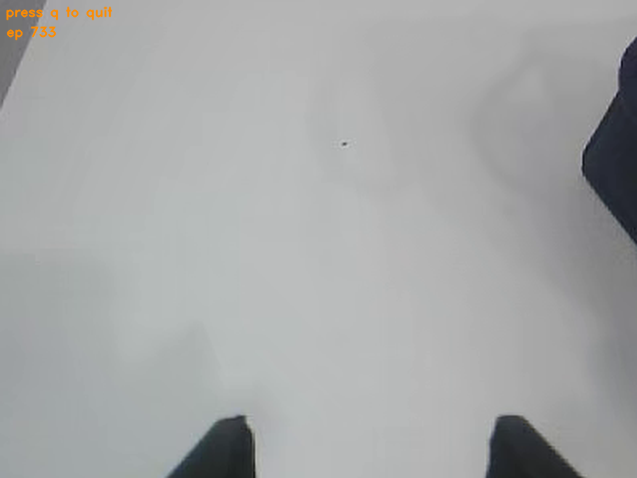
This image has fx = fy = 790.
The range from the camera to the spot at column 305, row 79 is 58.9 cm.
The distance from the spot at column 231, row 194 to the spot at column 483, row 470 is 23.3 cm.
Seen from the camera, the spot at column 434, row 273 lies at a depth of 47.4 cm.
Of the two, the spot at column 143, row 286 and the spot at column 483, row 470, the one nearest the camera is the spot at column 483, row 470.
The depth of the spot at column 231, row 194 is 51.0 cm.
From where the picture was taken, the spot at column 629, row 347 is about 44.3 cm away.
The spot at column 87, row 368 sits 42.5 cm from the camera.
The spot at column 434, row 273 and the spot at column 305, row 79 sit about 19.7 cm from each other.
